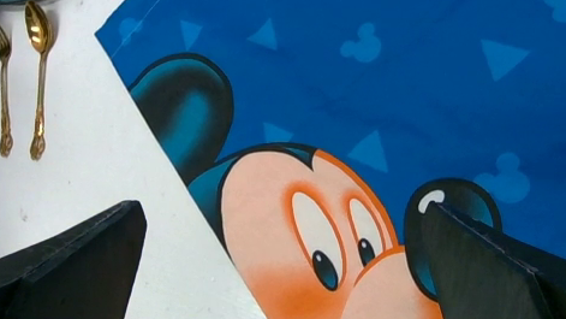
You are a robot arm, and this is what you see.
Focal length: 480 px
range to the blue Mickey Mouse placemat at 441,35 from gripper tips ... 27.3 cm
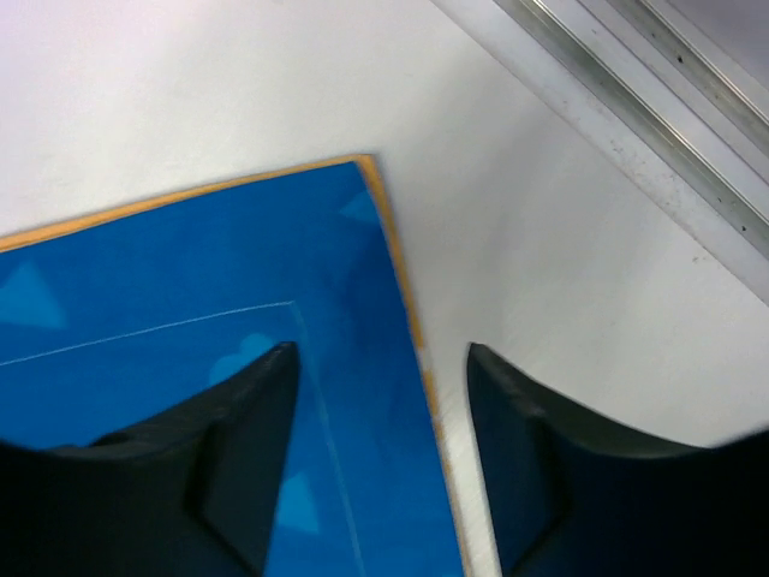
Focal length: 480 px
range to the metal rail at 643,90 from gripper tips ... 14.0 cm
